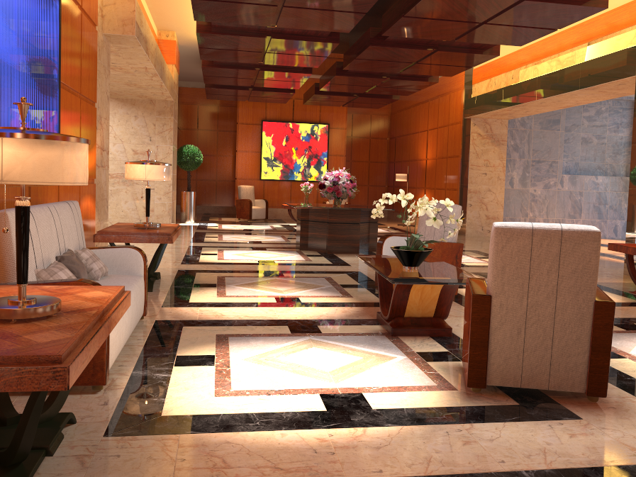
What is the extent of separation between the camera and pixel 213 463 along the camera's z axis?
8.39ft

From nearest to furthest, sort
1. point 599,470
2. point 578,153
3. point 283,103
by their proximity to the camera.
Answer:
1. point 599,470
2. point 578,153
3. point 283,103

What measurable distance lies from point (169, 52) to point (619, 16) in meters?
8.59

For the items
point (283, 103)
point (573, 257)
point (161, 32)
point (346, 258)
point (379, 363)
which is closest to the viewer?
point (573, 257)

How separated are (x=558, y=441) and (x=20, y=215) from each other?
8.06ft

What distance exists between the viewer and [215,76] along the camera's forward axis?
13.3m

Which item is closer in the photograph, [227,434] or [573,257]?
[227,434]

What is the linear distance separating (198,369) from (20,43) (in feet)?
7.57

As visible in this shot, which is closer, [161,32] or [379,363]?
[379,363]

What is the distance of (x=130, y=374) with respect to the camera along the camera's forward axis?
366 cm

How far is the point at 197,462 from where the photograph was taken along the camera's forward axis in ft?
8.41

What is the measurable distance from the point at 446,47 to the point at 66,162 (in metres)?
8.65

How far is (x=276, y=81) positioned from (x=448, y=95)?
4.64 m

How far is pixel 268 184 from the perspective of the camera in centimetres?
1839

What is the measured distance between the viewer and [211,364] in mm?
3891

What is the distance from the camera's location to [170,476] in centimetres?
244

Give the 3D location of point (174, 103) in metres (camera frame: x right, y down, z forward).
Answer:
(-3.05, -2.87, 13.33)

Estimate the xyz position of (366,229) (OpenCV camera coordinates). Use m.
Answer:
(0.80, -0.15, 10.44)

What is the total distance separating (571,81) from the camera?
32.7ft

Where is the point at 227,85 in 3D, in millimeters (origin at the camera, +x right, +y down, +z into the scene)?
(-2174, -3673, 15022)

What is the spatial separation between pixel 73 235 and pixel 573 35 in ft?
28.9

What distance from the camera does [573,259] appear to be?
323cm
